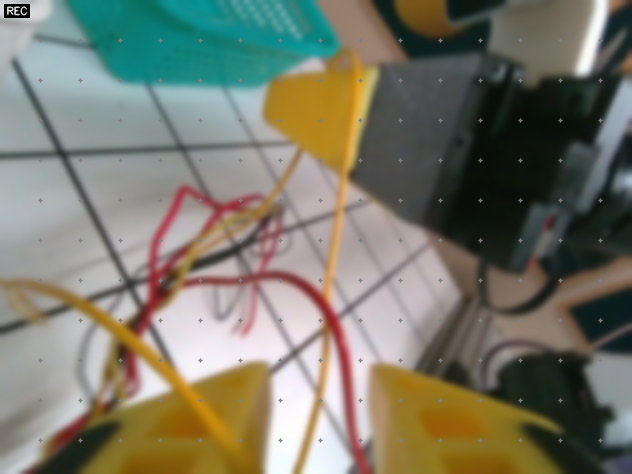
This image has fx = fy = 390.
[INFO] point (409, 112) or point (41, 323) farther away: point (41, 323)
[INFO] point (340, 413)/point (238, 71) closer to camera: point (340, 413)
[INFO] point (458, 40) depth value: 62.2 cm
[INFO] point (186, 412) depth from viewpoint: 7.1 cm
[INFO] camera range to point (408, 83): 12.1 cm
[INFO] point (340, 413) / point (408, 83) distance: 28.4 cm
